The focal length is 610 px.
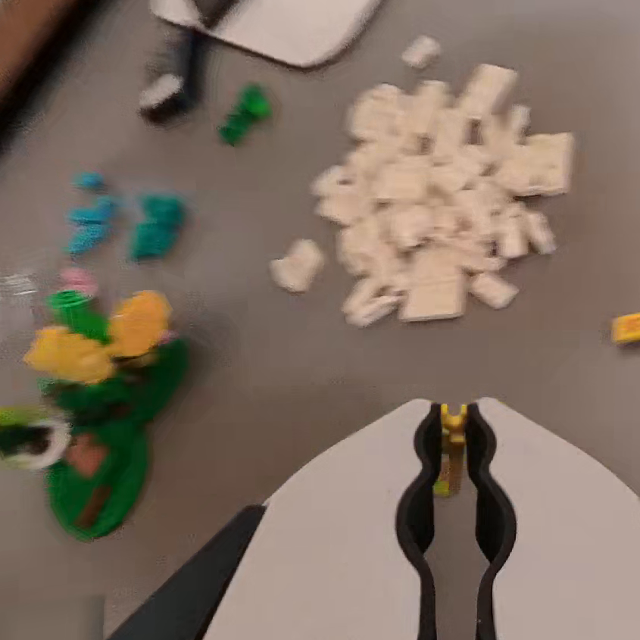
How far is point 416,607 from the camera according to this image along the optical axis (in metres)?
0.072

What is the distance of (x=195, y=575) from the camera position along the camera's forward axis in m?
0.083

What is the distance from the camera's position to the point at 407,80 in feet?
1.024

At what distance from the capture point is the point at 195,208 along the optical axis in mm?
386

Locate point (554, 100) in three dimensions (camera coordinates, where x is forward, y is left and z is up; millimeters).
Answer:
(248, -94, 84)

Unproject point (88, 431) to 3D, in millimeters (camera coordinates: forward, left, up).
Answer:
(339, 112, -61)

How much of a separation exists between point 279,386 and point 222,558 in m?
0.196

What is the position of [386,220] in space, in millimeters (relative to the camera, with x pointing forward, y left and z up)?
(266, -30, 38)

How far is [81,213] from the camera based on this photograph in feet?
1.472

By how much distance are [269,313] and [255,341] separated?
0.015 meters

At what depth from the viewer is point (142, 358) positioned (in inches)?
13.05

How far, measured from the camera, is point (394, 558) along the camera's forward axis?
80 mm

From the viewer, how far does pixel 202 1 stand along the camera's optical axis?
0.447 metres

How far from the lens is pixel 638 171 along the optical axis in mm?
209
